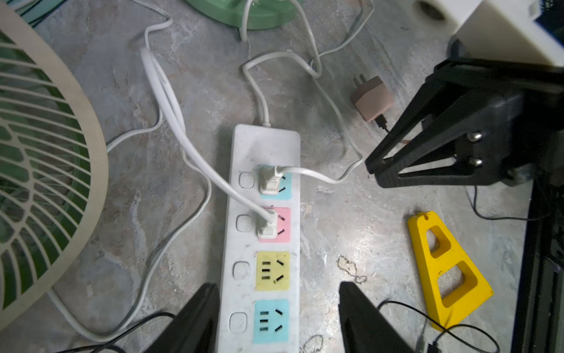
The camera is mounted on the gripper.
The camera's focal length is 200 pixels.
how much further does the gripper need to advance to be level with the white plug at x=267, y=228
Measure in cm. 8.7
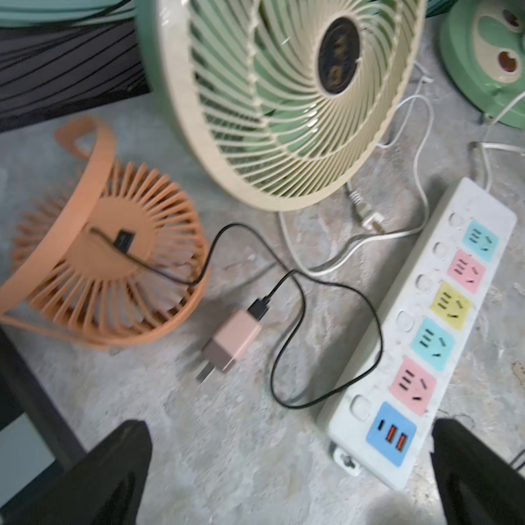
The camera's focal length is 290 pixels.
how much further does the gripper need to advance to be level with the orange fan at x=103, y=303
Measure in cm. 10.3
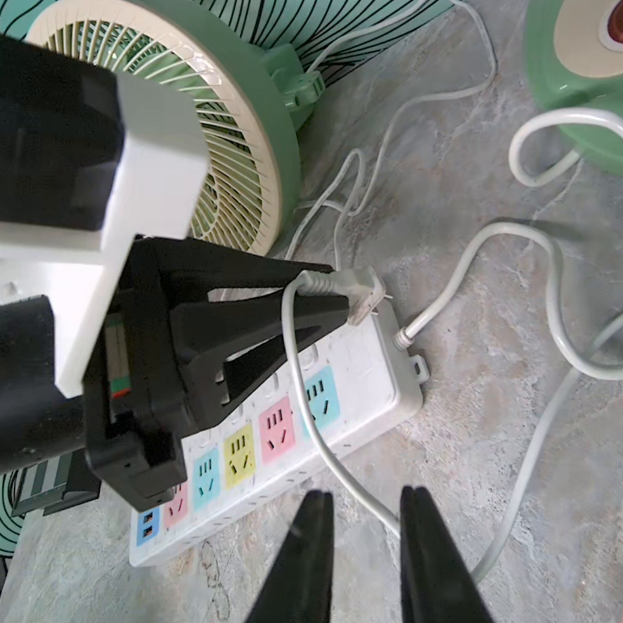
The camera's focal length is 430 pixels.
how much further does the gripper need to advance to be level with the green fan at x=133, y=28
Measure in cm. 26.7
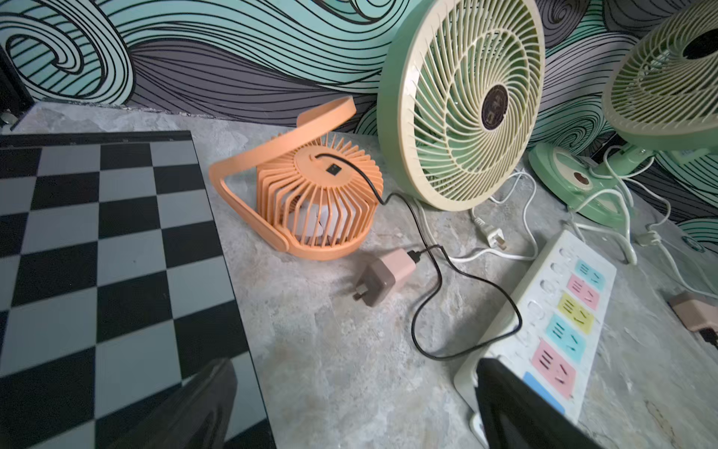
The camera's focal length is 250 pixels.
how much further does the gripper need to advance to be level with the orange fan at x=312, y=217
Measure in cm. 14.1
